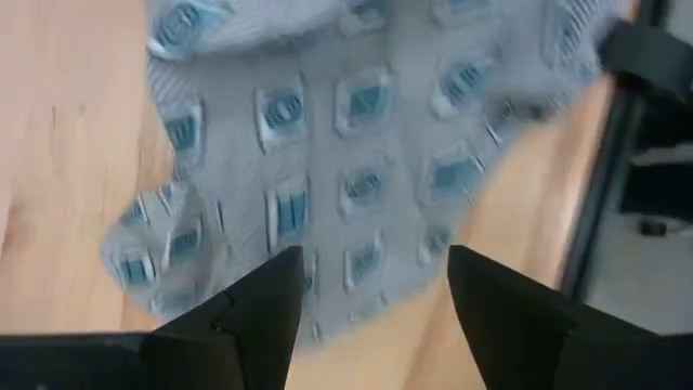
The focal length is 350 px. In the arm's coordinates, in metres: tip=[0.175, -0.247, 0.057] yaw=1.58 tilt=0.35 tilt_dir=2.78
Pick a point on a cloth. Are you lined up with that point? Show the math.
Cloth: pixel (348, 107)
Going straight down, the gripper lands at: (355, 236)
Error right in the image ~ -0.004 m
Error up in the image ~ 0.057 m
Image right, in the arm's axes = (cos(yaw), sin(yaw)) = (cos(1.58), sin(1.58)) = (-0.009, 1.000)
Image up, in the arm's axes = (-sin(yaw), cos(yaw)) = (-1.000, -0.009)
Move = error right * image right + error up * image up = -0.004 * (-0.009, 1.000) + 0.057 * (-1.000, -0.009) = (-0.057, -0.005) m
New position = tip + move = (0.175, -0.247) + (-0.057, -0.005) = (0.118, -0.252) m
Distance to move = sqrt((-0.057)**2 + (-0.005)**2) = 0.057 m
Lined up (within 0.02 m)? 0.057 >= 0.02, so no
